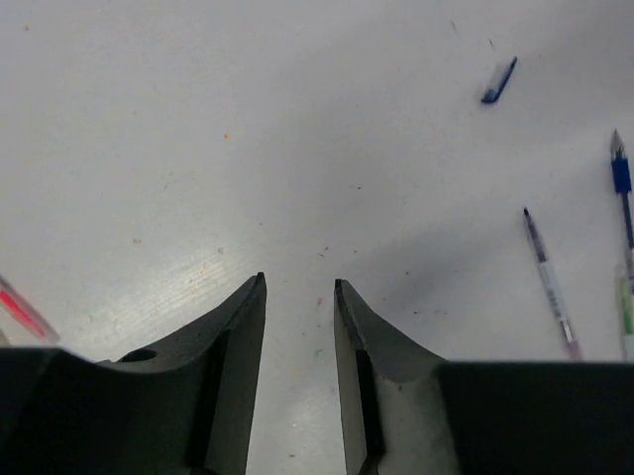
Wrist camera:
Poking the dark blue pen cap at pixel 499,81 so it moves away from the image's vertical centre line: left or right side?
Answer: left
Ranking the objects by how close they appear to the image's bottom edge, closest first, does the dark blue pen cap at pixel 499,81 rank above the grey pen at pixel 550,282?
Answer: no
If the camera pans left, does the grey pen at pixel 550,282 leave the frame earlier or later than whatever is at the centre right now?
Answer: earlier
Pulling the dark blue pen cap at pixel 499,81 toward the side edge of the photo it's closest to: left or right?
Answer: right
